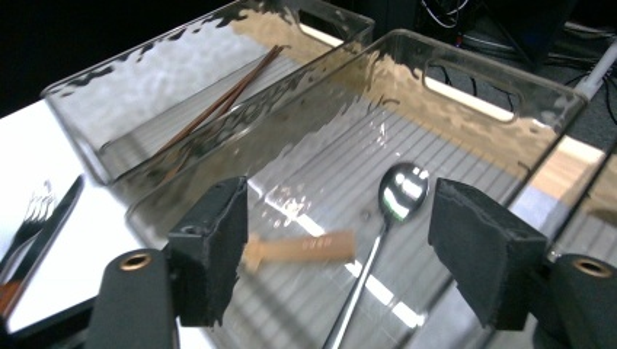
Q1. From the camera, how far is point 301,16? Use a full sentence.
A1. From the viewpoint of this photo, point 301,16 is 38.5 cm away.

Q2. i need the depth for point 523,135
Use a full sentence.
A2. Point 523,135 appears at a camera distance of 24.4 cm.

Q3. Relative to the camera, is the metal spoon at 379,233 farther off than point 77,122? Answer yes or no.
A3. No.

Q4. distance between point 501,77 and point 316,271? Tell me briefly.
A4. Straight-line distance, point 501,77 to point 316,271: 19.6 cm.

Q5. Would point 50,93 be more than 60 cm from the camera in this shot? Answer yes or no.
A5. No.

